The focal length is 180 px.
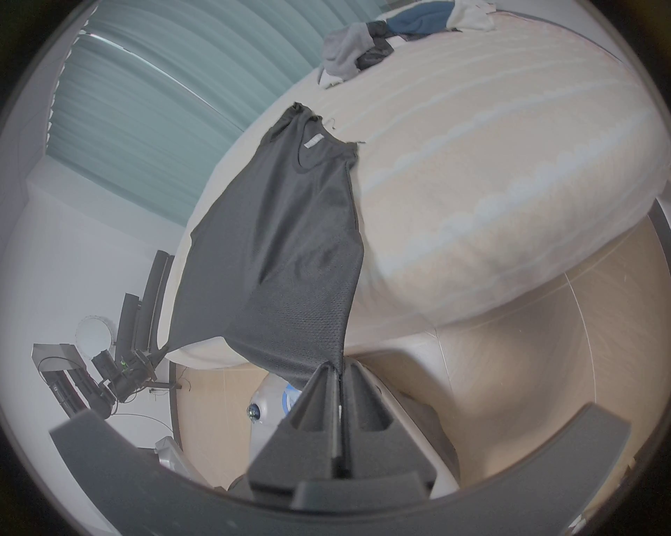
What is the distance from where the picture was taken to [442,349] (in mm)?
412

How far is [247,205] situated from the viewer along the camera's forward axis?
0.926 ft

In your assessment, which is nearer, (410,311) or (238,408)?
(410,311)

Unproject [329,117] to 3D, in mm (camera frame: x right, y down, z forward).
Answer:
(-9, -270, 265)

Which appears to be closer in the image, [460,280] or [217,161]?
[460,280]

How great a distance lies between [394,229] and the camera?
128 mm

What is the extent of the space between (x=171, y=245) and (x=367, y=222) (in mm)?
2820

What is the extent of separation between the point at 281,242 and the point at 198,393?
175.4 centimetres

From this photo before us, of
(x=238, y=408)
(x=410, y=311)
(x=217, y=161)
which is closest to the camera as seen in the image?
(x=410, y=311)

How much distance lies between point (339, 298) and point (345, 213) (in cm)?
7.1

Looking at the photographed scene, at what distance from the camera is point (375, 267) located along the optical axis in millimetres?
133

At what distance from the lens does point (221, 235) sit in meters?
0.33

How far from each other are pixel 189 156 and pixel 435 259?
2217mm

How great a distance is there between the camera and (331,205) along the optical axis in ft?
0.51

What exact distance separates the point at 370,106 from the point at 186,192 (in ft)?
7.88

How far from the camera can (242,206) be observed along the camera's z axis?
301 millimetres

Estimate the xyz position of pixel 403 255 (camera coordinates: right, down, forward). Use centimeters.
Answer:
(4.8, -0.9, 12.3)

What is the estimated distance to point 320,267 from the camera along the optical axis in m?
0.14

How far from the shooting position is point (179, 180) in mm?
1493

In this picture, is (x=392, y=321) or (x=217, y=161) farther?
(x=217, y=161)

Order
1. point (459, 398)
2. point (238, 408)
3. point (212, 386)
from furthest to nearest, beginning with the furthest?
point (212, 386) → point (238, 408) → point (459, 398)

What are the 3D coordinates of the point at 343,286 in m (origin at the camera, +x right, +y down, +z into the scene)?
(0.005, 0.012, 0.118)

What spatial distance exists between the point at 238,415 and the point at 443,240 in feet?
3.98
